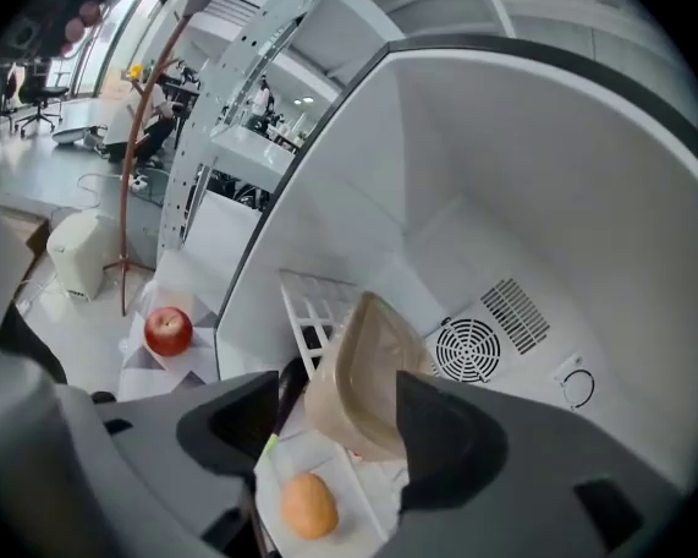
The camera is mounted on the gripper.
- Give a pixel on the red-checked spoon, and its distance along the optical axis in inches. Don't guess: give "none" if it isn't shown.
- none
- depth from camera for the spot at pixel column 237, row 299
Use inches. Round it. Answer in a sentence.
- I'd estimate 9 inches.
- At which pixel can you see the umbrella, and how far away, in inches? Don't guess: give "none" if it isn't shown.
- none
